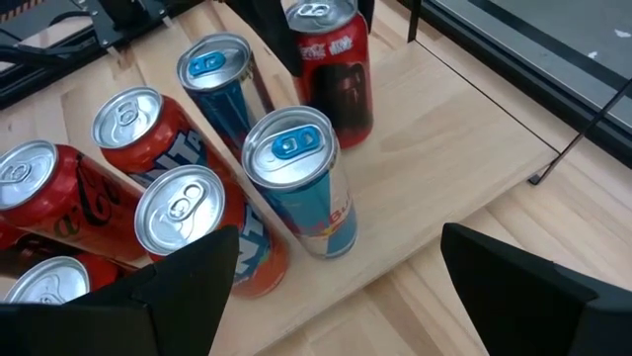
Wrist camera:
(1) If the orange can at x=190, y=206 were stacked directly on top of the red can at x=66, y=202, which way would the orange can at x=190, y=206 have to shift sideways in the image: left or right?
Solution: left
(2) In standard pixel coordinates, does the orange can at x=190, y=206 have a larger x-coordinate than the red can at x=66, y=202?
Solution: yes
